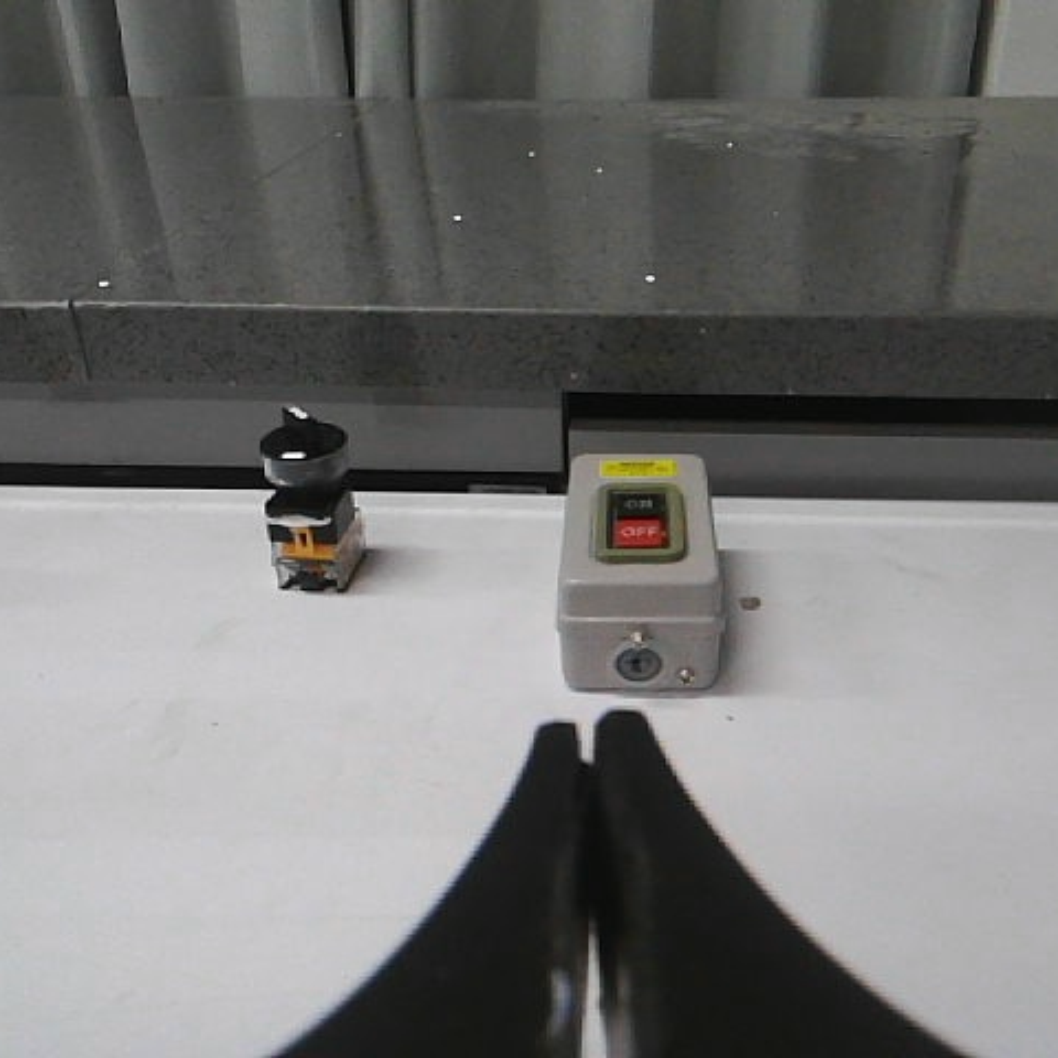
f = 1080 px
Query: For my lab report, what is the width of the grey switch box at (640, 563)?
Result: 0.055 m.
